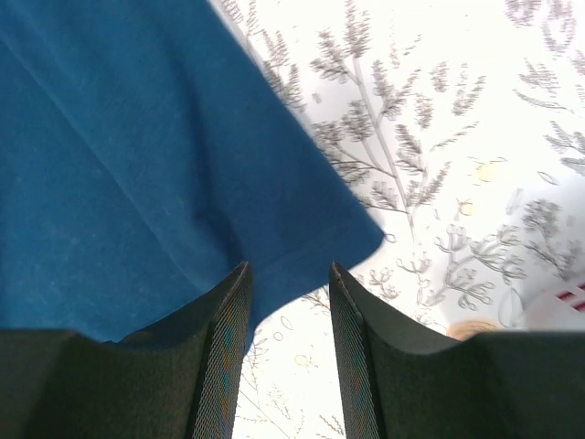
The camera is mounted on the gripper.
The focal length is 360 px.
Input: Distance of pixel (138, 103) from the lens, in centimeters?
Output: About 16.6 cm
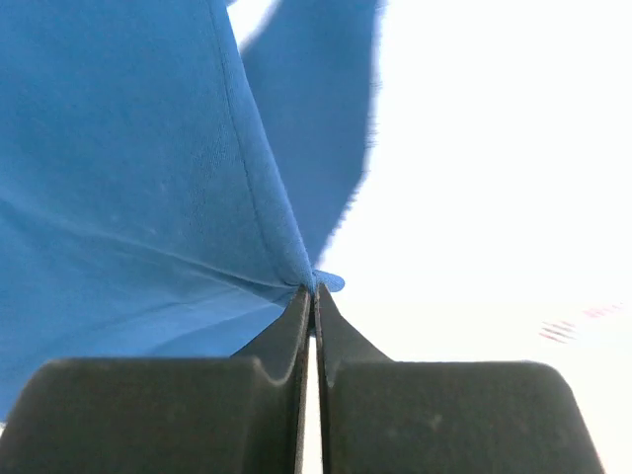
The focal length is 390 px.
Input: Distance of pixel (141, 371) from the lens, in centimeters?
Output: About 3.4 cm
